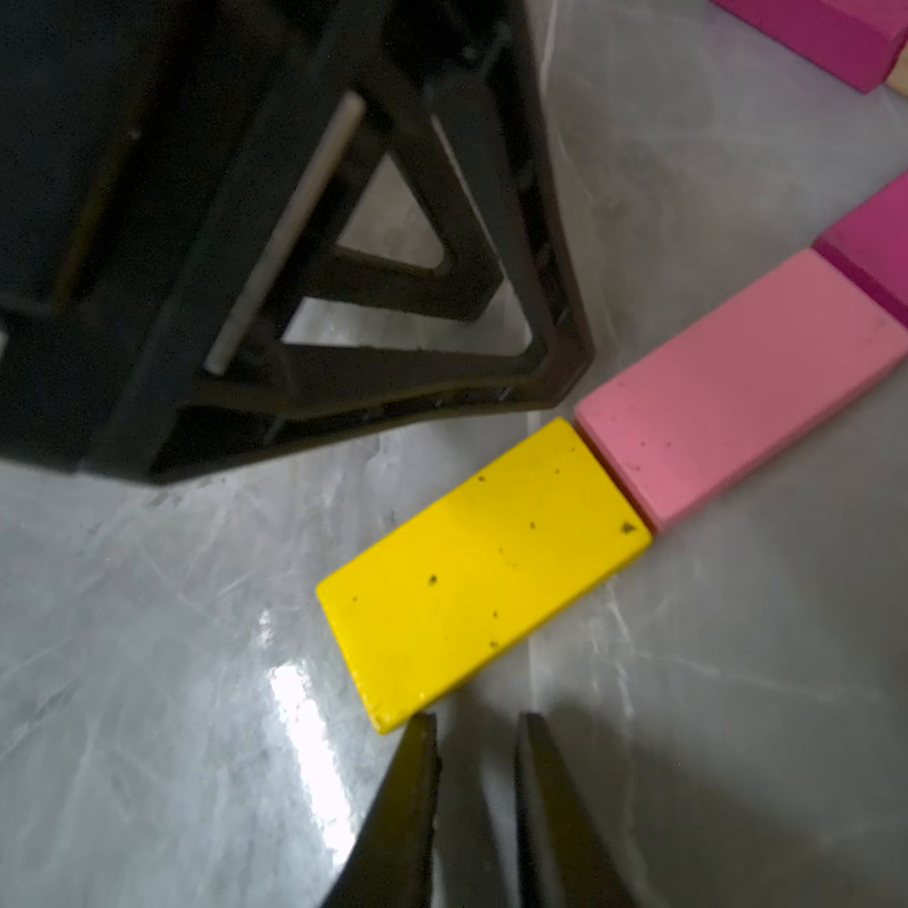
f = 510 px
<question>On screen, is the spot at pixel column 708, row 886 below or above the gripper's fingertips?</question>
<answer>below</answer>
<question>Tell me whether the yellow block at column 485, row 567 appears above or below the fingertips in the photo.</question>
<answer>above</answer>
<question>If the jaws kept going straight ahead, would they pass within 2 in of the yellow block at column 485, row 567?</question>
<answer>yep</answer>
